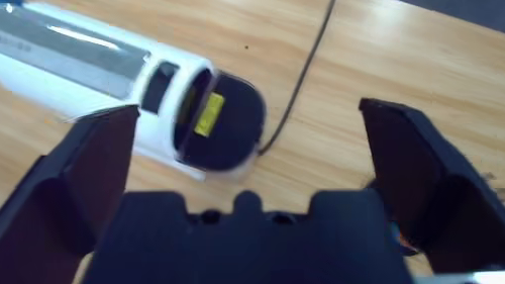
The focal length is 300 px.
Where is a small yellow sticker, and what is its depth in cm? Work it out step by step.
Pixel: (209, 114)
Edges: (200, 134), (219, 94)
Size in pixels = sqrt((219 - 200)^2 + (134 - 94)^2) = 44 px
Actual size: about 4.6 cm
Depth = focal length * actual size / size in pixels = 300 * 4.6 / 44 = 31.4 cm
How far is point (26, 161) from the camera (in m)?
0.47
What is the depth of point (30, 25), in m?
0.28
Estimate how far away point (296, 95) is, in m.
0.49
